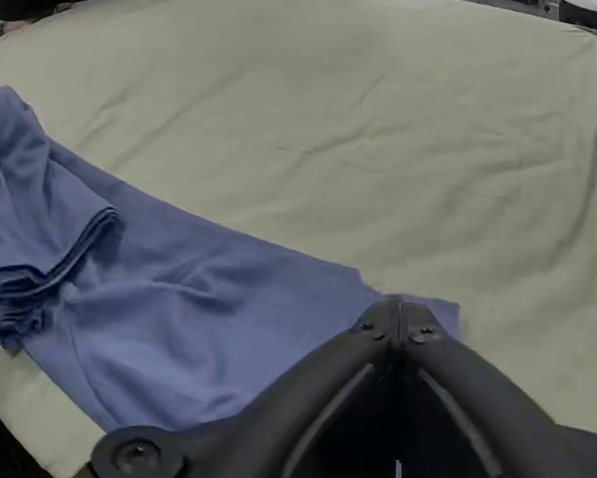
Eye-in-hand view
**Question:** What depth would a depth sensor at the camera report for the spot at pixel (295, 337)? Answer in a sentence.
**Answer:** The distance from the camera to the spot at pixel (295, 337) is 0.236 m.

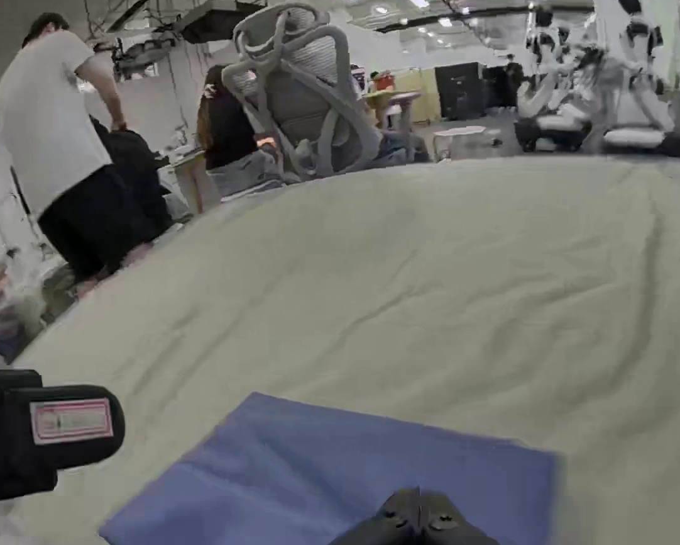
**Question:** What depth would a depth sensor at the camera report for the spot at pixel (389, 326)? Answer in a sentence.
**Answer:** The distance from the camera to the spot at pixel (389, 326) is 0.337 m.

